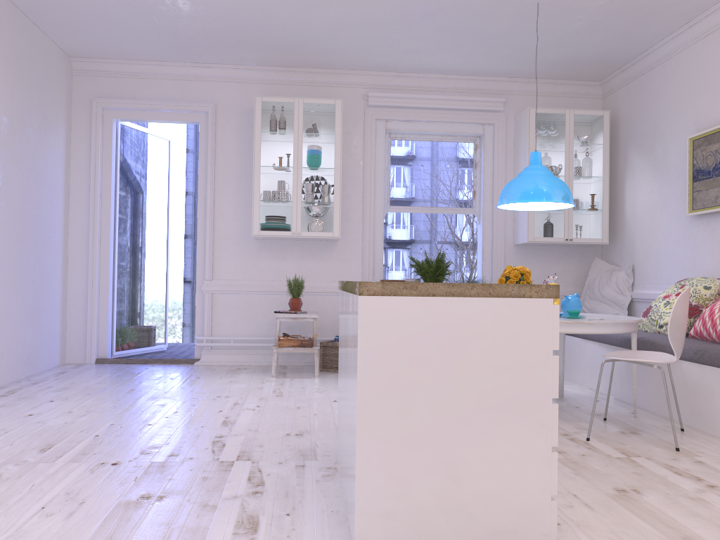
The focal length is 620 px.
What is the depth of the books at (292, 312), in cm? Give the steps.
Endpoints: (274, 311), (307, 312)
True span ≈ 30.6 cm
Apparent span = √((307 - 274)² + (312 - 311)²) = 33 px
Distance from the camera = focal length · true span / apparent span = 620 · 30.6 / 33 = 574.9 cm
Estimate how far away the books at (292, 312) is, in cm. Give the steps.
Endpoints: (274, 311), (307, 312)
True span ≈ 30.4 cm
Apparent span = √((307 - 274)² + (312 - 311)²) = 33 px
Distance from the camera = focal length · true span / apparent span = 620 · 30.4 / 33 = 571.2 cm
